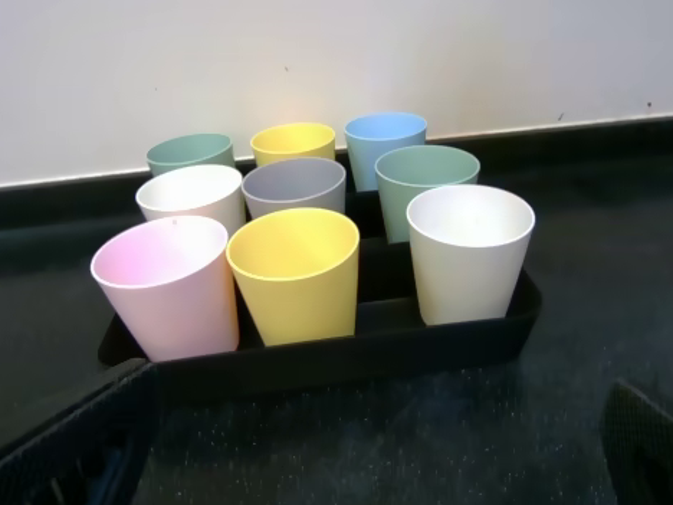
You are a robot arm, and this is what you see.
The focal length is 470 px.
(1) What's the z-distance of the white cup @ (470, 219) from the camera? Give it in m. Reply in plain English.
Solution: Close to 0.310 m.
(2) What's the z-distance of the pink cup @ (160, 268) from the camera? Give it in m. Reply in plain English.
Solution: Close to 0.295 m.
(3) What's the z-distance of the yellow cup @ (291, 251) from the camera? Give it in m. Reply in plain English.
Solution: Close to 0.303 m.
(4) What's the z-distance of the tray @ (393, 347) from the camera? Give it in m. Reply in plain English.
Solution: Close to 0.271 m.
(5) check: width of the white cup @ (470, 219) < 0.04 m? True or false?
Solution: false
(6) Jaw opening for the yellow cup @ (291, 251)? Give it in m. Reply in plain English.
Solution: 0.066 m or so.
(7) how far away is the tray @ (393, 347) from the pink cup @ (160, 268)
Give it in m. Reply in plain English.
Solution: Somewhere around 0.155 m.
